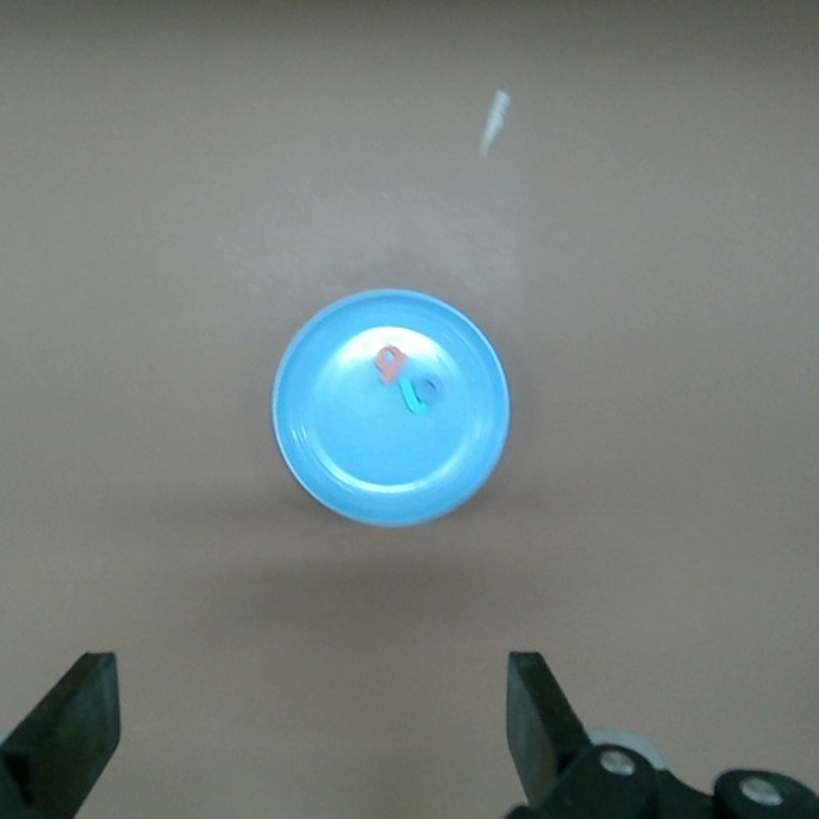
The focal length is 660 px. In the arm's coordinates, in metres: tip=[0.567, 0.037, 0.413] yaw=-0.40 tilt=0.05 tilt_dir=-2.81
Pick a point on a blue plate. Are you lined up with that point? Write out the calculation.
Blue plate: at (352, 461)
Going straight down, the gripper lands at: (363, 431)
Error right in the picture ~ -0.010 m
Error up in the picture ~ -0.026 m
Picture right, in the arm's axes = (cos(yaw), sin(yaw)) = (cos(-0.40), sin(-0.40)) = (0.921, -0.389)
Picture up, in the arm's axes = (-sin(yaw), cos(yaw)) = (0.389, 0.921)
Move = error right * picture right + error up * picture up = -0.010 * (0.921, -0.389) + (-0.026) * (0.389, 0.921) = (-0.019, -0.020) m
New position = tip + move = (0.567, 0.037) + (-0.019, -0.020) = (0.548, 0.017) m
Distance to move = sqrt((-0.019)**2 + (-0.020)**2) = 0.028 m
Lined up (within 0.02 m)? 0.028 >= 0.02, so no
